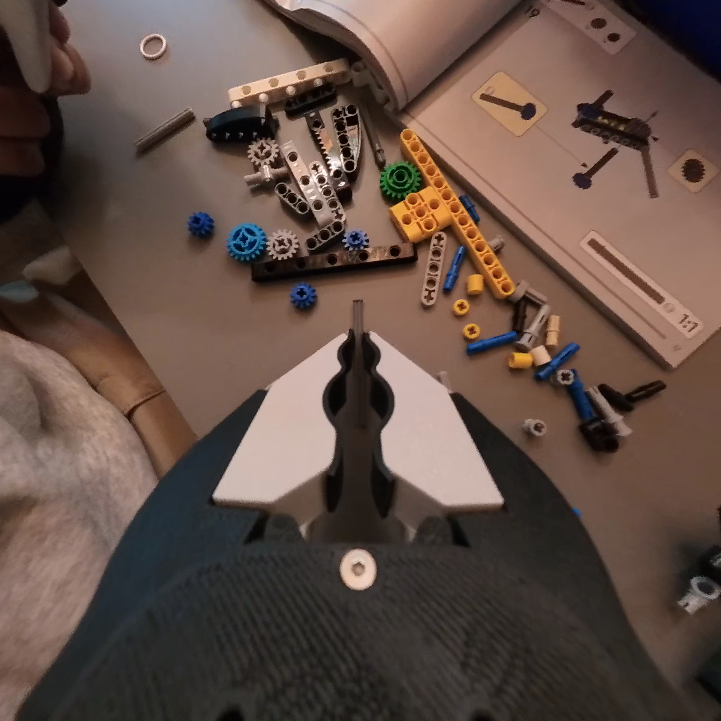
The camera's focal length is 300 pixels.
Of the two, pixel (265, 11) and pixel (655, 36), which is closest to the camera?
(A) pixel (265, 11)
(B) pixel (655, 36)
B
Tell me how far into the scene pixel (419, 116) sits, measured from the camera.
(A) 16 cm
(B) 49 cm
(C) 10 cm
(D) 28 cm
A
Can you tell how far pixel (217, 177) is from the camera?
(A) 12 cm
(B) 17 cm
B
Depth to pixel (17, 211), please.
(A) 68 cm
(B) 16 cm
(C) 33 cm
(D) 139 cm
B
So how far is pixel (17, 211) from pixel (265, 11)?
(A) 37 cm
(B) 19 cm
(C) 26 cm
B
What depth would a depth sensor at the camera report for pixel (395, 690)? A rough figure will do.
4 cm.
